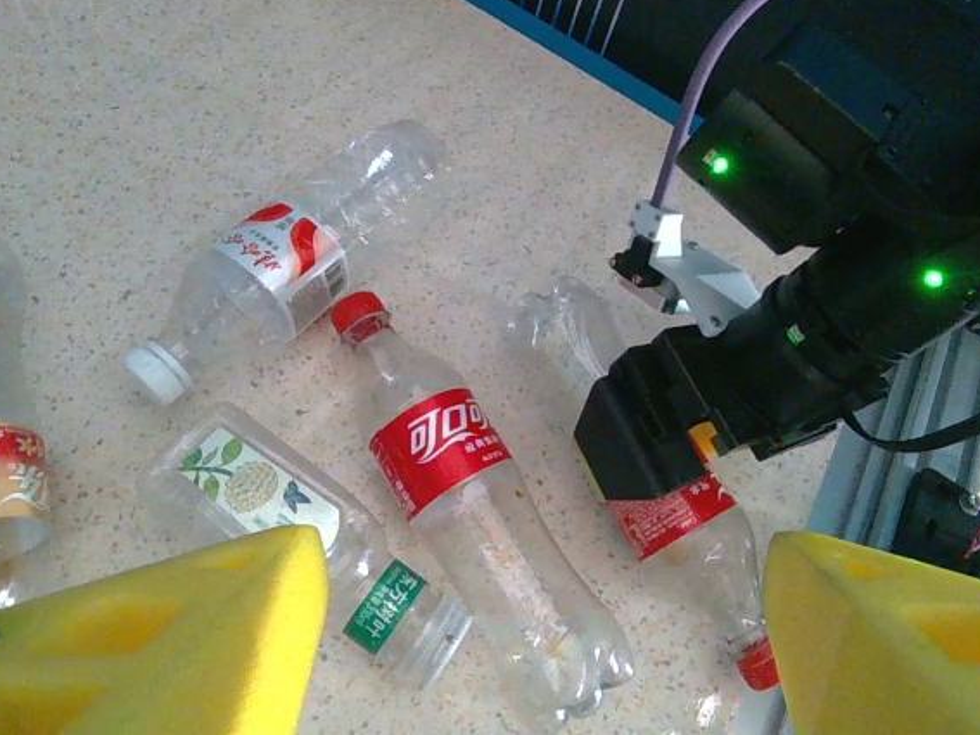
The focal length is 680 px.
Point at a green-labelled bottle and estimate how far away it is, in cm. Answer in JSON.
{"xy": [277, 511], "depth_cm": 29.8}
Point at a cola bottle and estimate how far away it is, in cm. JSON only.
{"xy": [457, 478], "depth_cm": 32.4}
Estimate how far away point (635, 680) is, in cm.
34.9
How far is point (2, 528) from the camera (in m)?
0.284
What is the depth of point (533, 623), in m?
0.313
